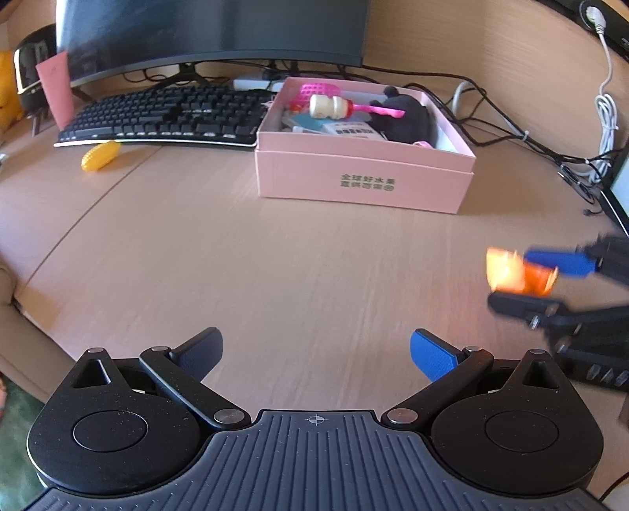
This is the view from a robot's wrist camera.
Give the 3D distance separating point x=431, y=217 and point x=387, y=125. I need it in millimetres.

~120 mm

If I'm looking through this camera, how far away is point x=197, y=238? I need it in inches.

Somewhere near 9.2 in.

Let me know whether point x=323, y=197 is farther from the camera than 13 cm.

Yes.

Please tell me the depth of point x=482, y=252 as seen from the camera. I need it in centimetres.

Looks like 24.3 cm.

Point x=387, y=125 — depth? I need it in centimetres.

Point x=387, y=125 sits about 30.0 cm away.

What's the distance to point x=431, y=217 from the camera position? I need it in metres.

That's 0.268 m.

